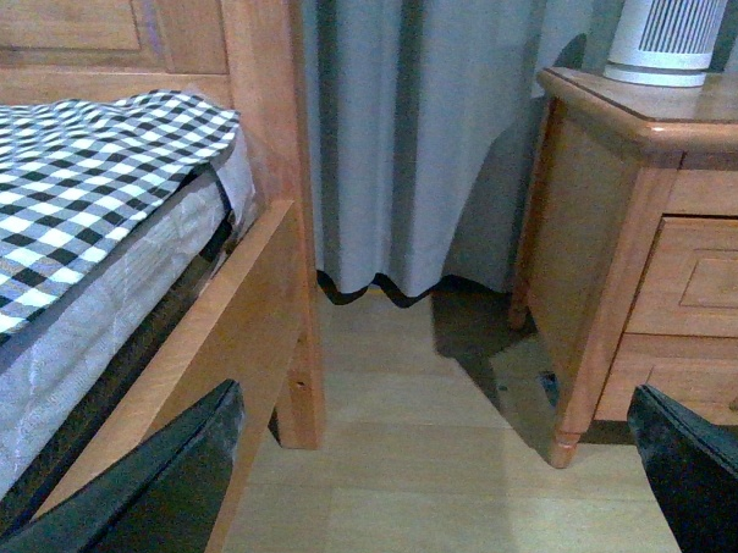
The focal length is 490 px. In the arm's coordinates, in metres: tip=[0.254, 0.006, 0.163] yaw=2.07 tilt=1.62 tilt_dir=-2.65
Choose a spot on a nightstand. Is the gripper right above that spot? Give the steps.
Nightstand: pixel (637, 184)
Where the gripper would land: below the image
Offset right in the image ≈ 0.225 m
Offset up in the image ≈ 0.368 m
Image right, in the arm's axes = (cos(yaw), sin(yaw)) = (cos(2.07), sin(2.07)) = (-0.479, 0.878)
Image up, in the arm's axes = (-sin(yaw), cos(yaw)) = (-0.878, -0.479)
Move = offset right × image right + offset up × image up = 0.225 × (-0.479, 0.878) + 0.368 × (-0.878, -0.479) = (-0.431, 0.021) m
Goal = tip + move = (0.254, 0.006) + (-0.431, 0.021) = (-0.177, 0.027) m
Length of the move = √((-0.431)² + 0.021²) = 0.432 m
Lined up (within 0.02 m)? 0.432 ≥ 0.02, so no
